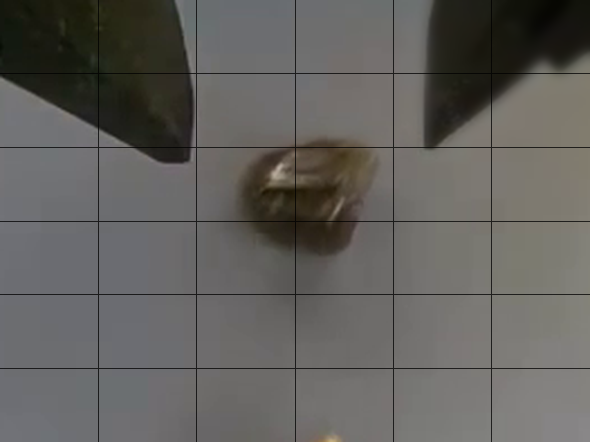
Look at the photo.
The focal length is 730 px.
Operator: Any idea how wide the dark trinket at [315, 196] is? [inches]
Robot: 0.8 in
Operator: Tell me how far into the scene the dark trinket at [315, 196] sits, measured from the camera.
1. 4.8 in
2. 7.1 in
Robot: 1.
